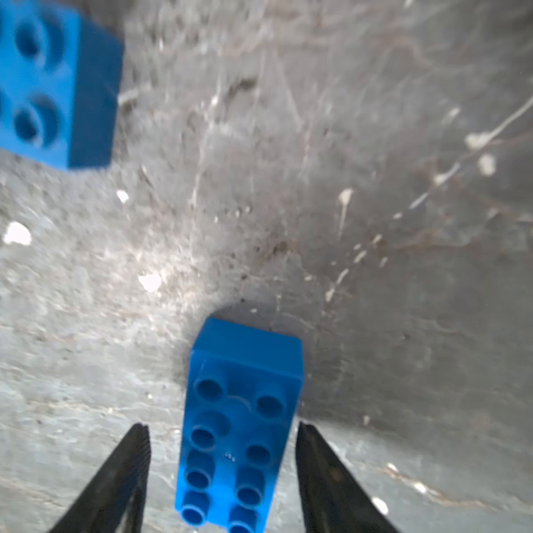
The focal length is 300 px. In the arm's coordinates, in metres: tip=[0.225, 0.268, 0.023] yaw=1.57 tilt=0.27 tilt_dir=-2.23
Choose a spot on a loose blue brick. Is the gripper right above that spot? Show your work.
Loose blue brick: at (242, 415)
Going straight down, the gripper lands at: (229, 437)
Offset right in the picture ≈ 0.005 m
Offset up in the picture ≈ 0.016 m
Picture right, in the arm's axes = (cos(yaw), sin(yaw)) = (cos(1.57), sin(1.57)) = (0.001, 1.000)
Picture up, in the arm's axes = (-sin(yaw), cos(yaw)) = (-1.000, 0.001)
Move = offset right · picture right + offset up · picture up = 0.005 · (0.001, 1.000) + 0.016 · (-1.000, 0.001) = (-0.016, 0.005) m
New position = tip + move = (0.225, 0.268) + (-0.016, 0.005) = (0.209, 0.273) m
Length of the move = √((-0.016)² + 0.005²) = 0.017 m
Lined up (within 0.02 m)? 0.017 < 0.02, so yes
